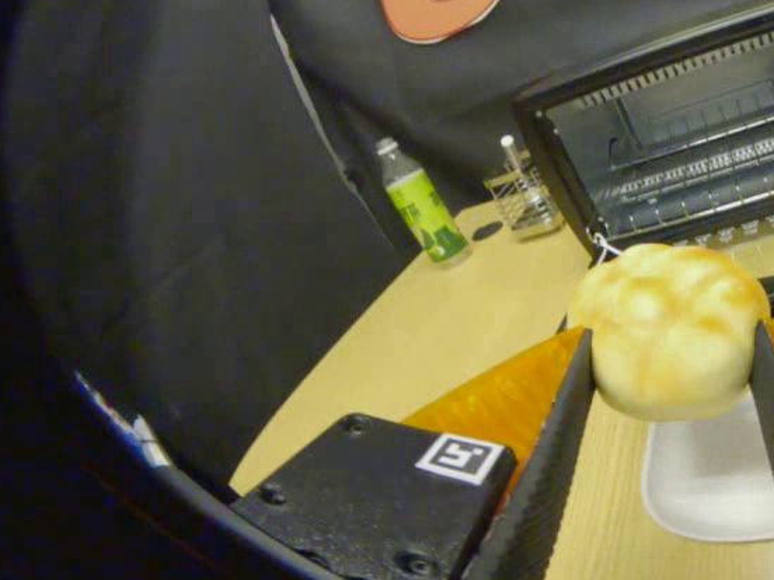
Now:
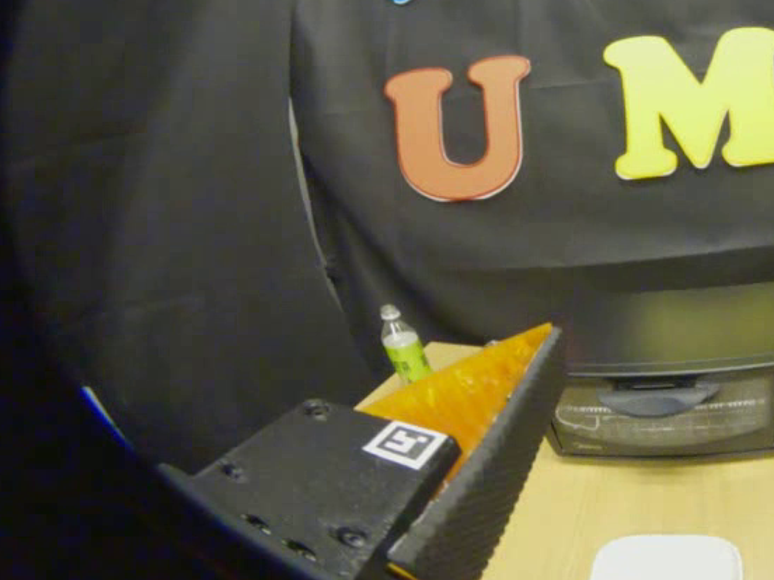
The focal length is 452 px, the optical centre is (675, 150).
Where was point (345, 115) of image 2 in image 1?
[327, 4]
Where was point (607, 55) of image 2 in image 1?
out of view
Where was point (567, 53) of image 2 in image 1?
out of view
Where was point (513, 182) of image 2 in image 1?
out of view
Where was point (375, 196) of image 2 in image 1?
[371, 66]
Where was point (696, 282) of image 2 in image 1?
hidden
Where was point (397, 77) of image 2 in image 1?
out of view
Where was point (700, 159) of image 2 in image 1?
out of view
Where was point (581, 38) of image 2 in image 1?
out of view
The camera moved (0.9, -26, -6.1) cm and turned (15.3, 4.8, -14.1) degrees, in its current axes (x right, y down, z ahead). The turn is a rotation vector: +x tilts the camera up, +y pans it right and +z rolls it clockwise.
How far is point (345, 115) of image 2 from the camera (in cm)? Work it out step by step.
Match in image 1: (327, 4)
Lens distortion: too large to triangulate
Depth by eye ≈ 77.5 cm
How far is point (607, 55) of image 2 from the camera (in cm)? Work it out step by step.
Match in image 1: out of view, so can't triangulate
Depth by eye ≈ 85.1 cm
